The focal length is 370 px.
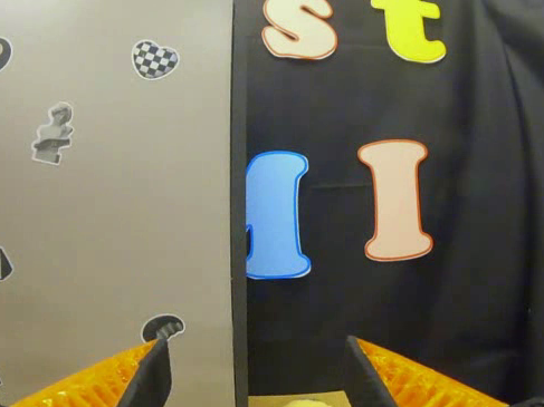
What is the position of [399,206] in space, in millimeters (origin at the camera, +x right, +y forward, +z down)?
(278, 766, 9)

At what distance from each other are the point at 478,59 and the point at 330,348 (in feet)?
2.885

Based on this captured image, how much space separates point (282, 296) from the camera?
74.8 centimetres

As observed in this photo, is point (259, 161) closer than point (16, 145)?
No

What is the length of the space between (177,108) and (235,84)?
0.226ft

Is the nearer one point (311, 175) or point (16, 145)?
point (16, 145)

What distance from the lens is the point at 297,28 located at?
0.750 m

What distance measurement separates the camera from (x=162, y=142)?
0.309 metres

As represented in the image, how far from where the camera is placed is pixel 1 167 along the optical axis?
23.6 cm

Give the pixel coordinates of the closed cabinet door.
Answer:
[101, 187]

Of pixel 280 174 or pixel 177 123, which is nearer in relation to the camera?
pixel 177 123

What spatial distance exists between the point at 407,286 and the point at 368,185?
27.5cm

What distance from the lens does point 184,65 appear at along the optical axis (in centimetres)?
31.7

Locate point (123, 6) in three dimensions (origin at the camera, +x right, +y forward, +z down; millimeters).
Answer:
(-141, 280, -216)

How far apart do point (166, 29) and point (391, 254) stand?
66.8 cm

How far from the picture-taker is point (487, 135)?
74.0 cm

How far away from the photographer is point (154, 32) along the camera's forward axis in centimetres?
29.9

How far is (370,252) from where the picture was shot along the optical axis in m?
0.764
